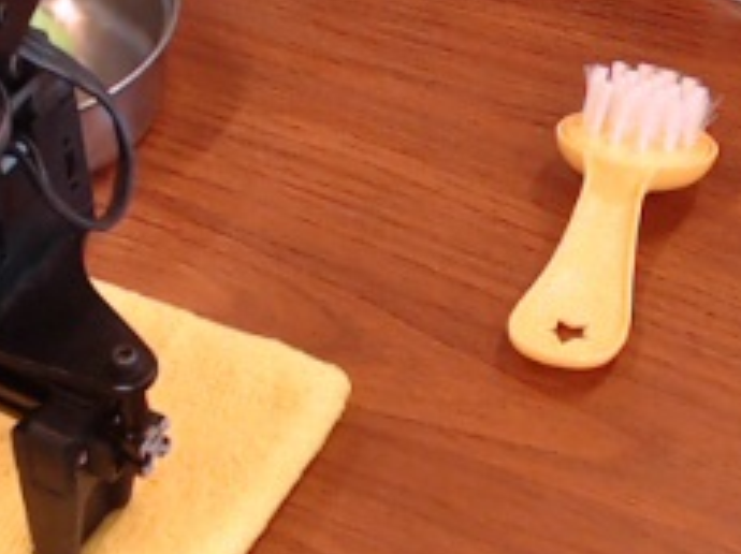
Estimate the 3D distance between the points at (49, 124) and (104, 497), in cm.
8.8
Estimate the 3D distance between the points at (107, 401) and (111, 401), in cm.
0.1
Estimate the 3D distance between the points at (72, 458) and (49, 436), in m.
0.007
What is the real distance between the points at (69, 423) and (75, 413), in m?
0.003
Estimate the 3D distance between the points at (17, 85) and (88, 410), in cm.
6.7
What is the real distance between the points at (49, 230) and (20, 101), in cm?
3.4
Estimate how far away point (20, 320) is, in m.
0.397
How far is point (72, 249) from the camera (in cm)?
41.1
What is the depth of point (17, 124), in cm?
38.4
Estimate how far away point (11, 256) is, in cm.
39.8
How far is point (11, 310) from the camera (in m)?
0.399
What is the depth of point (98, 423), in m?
0.400
